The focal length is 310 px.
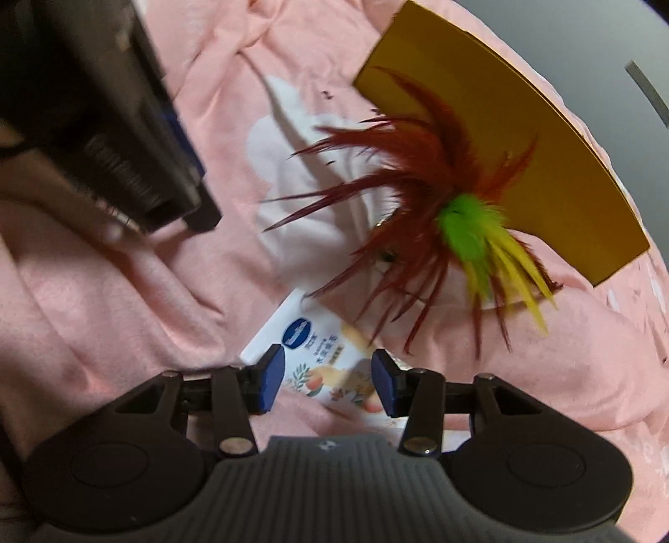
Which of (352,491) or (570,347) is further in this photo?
(570,347)

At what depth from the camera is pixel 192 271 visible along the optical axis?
0.501 ft

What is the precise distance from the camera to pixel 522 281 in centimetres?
13.1

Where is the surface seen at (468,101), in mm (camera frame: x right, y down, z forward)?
(112, -145, 204)

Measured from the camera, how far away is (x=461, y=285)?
171 millimetres

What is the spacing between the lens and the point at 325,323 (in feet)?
0.60

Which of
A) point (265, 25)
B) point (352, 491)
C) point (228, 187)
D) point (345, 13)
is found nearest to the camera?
point (352, 491)

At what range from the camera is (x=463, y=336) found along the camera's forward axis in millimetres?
178

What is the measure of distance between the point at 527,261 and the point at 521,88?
0.15 meters

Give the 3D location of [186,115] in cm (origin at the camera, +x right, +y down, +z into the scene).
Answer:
(-10.7, -12.4, 19.4)

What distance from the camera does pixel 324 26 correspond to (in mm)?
277

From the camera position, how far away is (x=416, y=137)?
0.502 feet

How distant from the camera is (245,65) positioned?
0.21 m

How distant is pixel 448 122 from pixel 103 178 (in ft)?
0.55

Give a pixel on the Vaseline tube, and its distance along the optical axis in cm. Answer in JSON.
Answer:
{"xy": [318, 363], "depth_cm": 17.0}

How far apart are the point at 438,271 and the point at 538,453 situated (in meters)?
0.11

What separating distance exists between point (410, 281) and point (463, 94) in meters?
0.17

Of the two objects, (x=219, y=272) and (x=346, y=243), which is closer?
(x=219, y=272)
